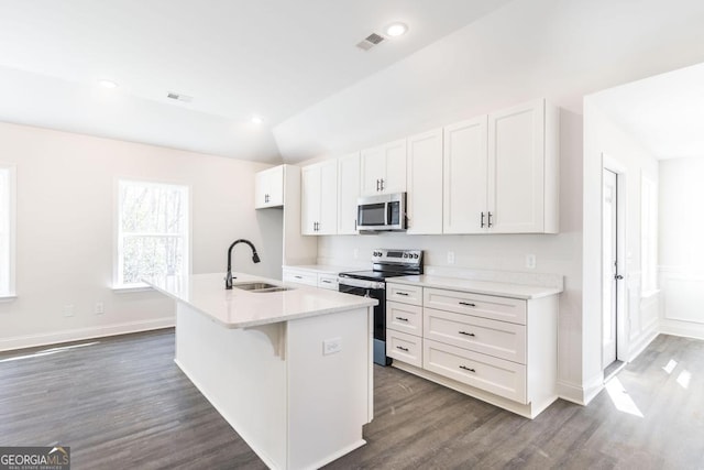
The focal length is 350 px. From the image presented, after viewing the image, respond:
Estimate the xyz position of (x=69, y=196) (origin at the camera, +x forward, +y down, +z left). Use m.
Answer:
(4.31, -0.47, 3.45)

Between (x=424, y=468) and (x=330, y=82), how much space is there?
3290 millimetres

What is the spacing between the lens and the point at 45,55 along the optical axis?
9.84 feet

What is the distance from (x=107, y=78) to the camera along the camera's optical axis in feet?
11.3

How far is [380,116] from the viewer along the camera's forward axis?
4059 mm

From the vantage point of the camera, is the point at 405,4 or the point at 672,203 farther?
the point at 672,203

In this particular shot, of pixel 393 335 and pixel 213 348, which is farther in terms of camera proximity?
pixel 393 335

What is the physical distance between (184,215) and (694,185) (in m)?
6.88

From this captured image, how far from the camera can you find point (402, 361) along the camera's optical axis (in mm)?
3354

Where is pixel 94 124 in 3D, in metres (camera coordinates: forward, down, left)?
(4.27, -1.33, 3.12)

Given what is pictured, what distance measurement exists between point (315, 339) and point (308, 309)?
0.60ft

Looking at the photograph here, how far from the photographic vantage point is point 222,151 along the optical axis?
540 cm

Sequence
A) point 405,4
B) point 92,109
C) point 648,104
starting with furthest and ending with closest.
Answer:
point 92,109 > point 648,104 > point 405,4

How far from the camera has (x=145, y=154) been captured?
4.84 m

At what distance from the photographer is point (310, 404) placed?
194 centimetres

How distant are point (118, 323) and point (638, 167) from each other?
21.7 ft

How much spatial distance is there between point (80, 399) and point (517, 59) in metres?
4.36

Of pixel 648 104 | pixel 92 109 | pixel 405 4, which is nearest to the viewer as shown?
pixel 405 4

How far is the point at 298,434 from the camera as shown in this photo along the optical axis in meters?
1.90

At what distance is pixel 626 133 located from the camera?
3568 mm

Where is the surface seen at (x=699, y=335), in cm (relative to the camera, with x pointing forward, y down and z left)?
(443, 126, -436)

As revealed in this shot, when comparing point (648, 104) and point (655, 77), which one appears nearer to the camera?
point (655, 77)

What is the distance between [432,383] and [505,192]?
1.76 meters
